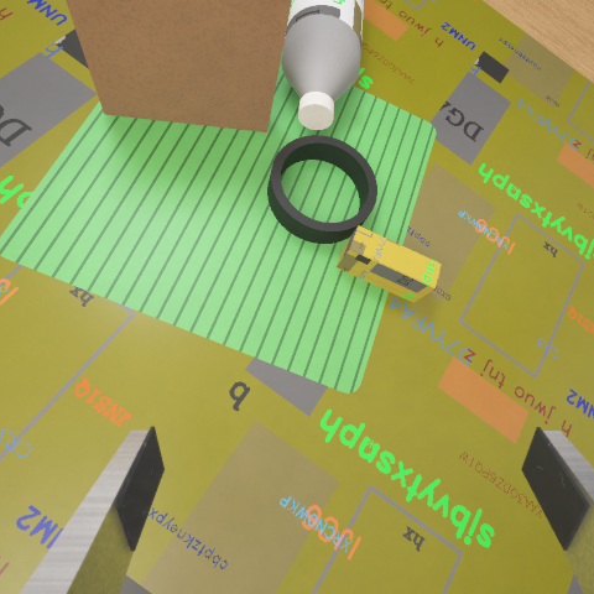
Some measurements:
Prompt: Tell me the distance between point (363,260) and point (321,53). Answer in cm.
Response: 17

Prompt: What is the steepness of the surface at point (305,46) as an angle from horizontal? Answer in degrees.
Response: 48

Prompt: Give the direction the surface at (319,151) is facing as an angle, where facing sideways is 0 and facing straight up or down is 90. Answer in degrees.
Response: 0

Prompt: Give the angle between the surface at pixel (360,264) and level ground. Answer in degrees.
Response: 90

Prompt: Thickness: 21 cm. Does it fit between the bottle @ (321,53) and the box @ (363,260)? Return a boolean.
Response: False

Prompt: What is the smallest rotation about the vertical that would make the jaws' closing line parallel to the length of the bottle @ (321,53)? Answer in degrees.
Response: 85

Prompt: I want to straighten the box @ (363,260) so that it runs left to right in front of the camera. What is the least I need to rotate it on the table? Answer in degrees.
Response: 21

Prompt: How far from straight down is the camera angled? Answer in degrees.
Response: 21

